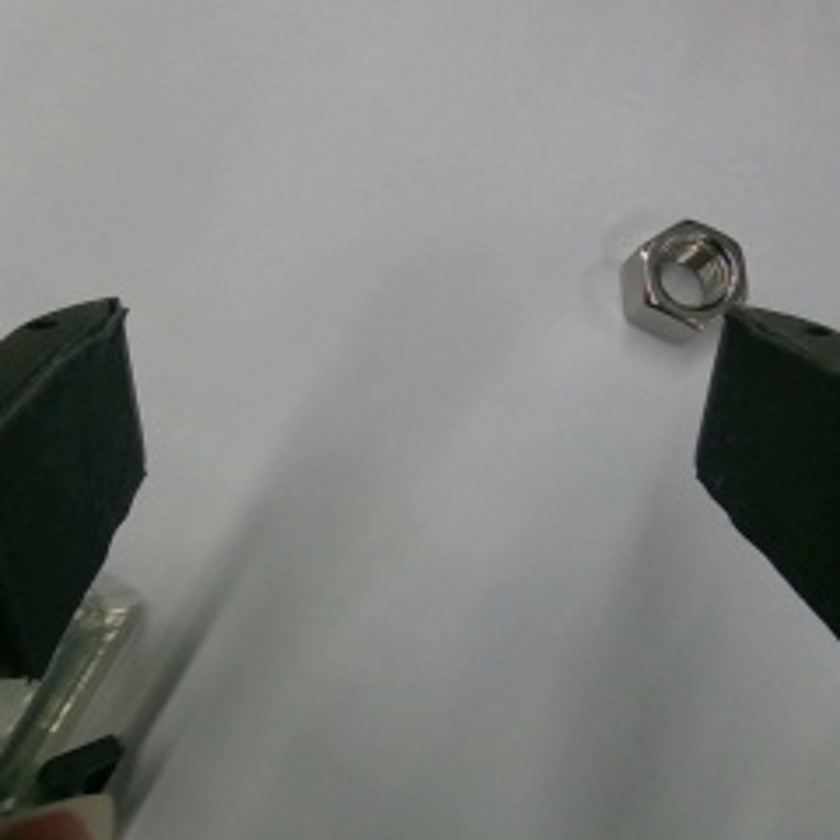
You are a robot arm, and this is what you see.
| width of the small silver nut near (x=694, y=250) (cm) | 2.5 |
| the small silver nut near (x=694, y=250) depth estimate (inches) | 5.9 |
